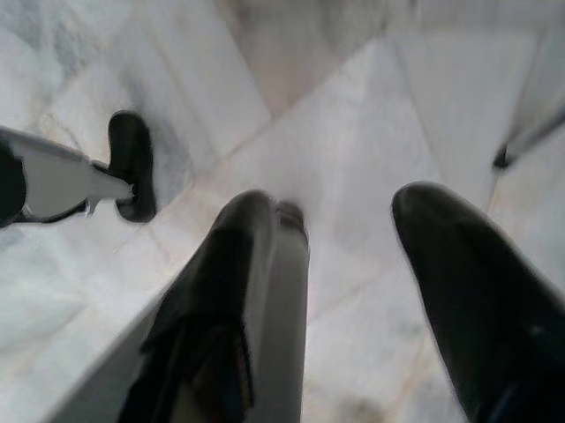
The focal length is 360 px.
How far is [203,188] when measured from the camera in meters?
0.635

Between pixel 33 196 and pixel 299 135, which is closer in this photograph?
pixel 33 196

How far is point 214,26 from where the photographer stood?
605 mm

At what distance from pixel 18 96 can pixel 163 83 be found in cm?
27.4

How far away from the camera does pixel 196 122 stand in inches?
24.55

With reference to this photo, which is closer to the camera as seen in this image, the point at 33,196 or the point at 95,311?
the point at 33,196

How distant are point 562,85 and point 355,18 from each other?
0.348 m

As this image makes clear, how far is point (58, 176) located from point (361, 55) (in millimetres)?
477

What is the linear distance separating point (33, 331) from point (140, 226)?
1.039 feet

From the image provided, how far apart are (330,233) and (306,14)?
36.9 cm

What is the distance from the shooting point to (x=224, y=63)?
610mm

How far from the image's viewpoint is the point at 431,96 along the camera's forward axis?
587 mm

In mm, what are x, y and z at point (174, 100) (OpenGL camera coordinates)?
(-184, 184, -623)

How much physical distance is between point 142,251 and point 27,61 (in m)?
0.394

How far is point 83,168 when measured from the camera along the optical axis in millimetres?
446

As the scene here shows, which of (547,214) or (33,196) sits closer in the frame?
(33,196)

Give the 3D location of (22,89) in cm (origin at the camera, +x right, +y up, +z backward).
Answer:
(-46.5, 21.0, -64.7)

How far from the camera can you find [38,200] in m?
0.362

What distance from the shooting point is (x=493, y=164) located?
59.0 centimetres

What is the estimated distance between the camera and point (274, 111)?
2.005 feet

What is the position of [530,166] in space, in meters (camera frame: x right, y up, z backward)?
(0.412, 0.064, -0.589)
